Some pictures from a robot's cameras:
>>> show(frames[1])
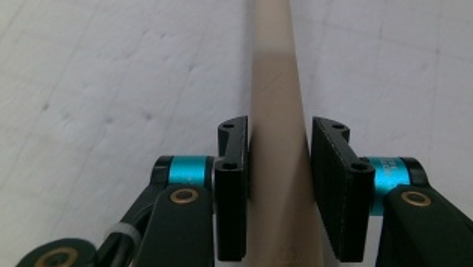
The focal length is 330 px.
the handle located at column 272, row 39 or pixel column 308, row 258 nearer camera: pixel column 308, row 258
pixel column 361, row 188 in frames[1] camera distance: 68 mm
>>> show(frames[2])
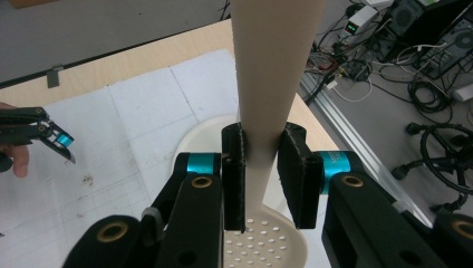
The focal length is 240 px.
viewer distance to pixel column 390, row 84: 1352 mm
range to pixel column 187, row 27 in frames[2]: 1441 mm
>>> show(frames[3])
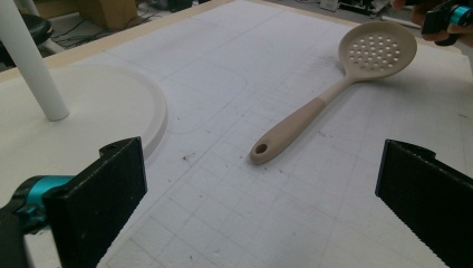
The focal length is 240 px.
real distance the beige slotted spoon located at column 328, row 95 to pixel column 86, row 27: 2262 mm
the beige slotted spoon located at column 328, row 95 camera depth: 294 mm
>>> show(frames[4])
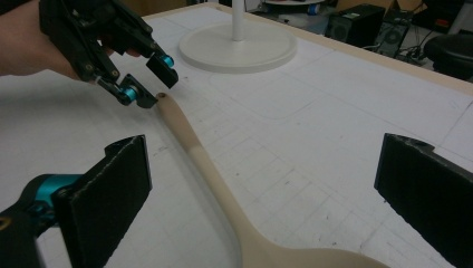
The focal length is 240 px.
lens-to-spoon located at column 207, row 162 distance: 226 mm
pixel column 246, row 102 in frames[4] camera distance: 306 mm
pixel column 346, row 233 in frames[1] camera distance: 72 mm
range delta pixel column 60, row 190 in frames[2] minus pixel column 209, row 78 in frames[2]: -114 mm
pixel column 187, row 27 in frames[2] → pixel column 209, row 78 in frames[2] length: 1104 mm
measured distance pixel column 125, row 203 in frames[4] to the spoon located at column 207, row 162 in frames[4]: 160 mm
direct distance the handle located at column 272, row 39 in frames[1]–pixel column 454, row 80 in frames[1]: 77 mm
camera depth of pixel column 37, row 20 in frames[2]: 1388 mm
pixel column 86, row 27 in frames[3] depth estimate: 1938 mm
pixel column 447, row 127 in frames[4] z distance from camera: 263 mm
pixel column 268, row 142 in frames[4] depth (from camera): 252 mm
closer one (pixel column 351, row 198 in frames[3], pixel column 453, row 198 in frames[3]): pixel column 453, row 198 in frames[3]
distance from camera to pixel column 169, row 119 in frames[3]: 266 mm
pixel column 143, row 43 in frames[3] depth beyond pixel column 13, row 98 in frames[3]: 145 mm
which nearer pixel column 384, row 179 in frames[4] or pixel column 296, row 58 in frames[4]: pixel column 384, row 179 in frames[4]
